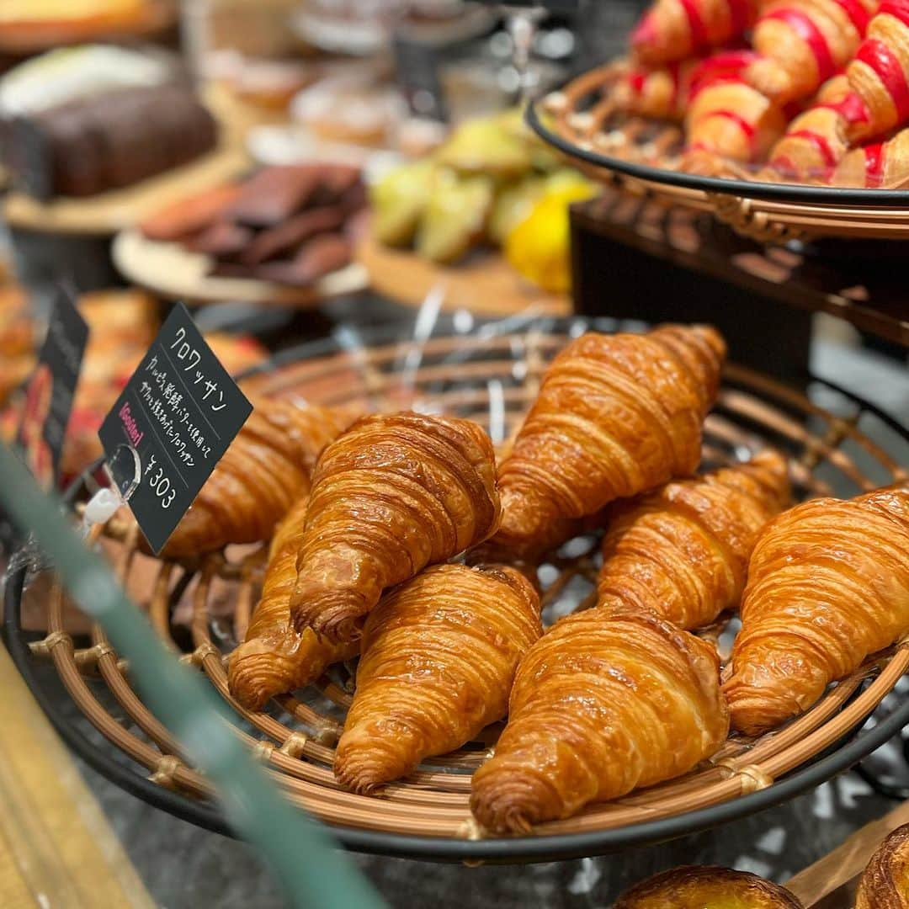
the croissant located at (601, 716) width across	8.0 centimeters
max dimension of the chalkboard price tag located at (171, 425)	11.7 centimeters
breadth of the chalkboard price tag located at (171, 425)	6.3 centimeters
